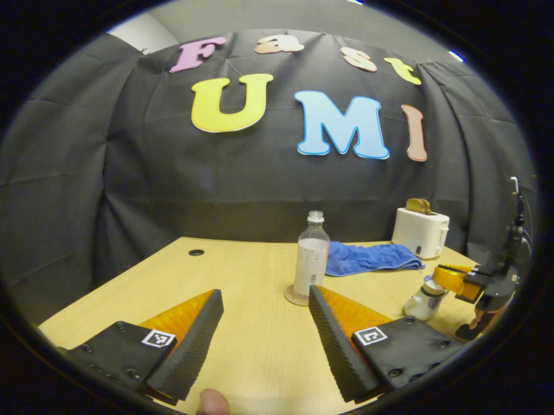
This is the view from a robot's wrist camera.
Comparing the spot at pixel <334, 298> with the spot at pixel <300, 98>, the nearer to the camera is the spot at pixel <334, 298>.
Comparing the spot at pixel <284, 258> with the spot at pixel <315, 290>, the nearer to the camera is the spot at pixel <315, 290>.
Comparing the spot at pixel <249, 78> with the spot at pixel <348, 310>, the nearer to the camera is the spot at pixel <348, 310>.
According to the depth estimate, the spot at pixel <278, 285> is 16.7 inches from the camera.
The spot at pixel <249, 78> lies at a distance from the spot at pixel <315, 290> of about 32.8 inches.
